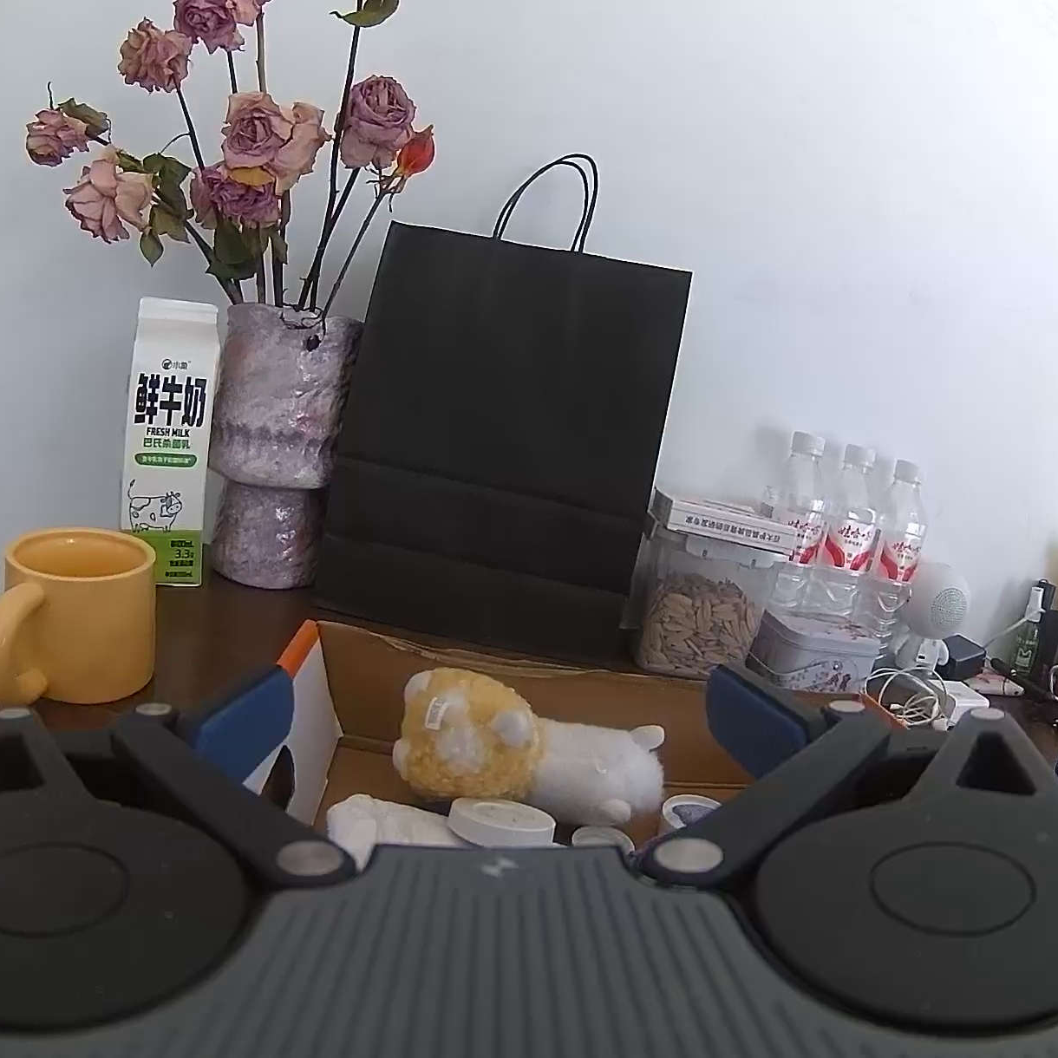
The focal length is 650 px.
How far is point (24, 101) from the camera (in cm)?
55.7
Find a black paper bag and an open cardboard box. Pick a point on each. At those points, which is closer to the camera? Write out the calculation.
Black paper bag: at (506, 452), depth ≈ 50.4 cm
Open cardboard box: at (367, 651), depth ≈ 32.0 cm
Compare the depths: 32.0 < 50.4
Closer: open cardboard box
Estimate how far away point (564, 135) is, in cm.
55.6
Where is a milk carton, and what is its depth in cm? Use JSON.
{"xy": [169, 443], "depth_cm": 46.1}
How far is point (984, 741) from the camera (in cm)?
7.2
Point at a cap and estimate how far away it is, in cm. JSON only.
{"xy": [501, 820], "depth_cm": 21.9}
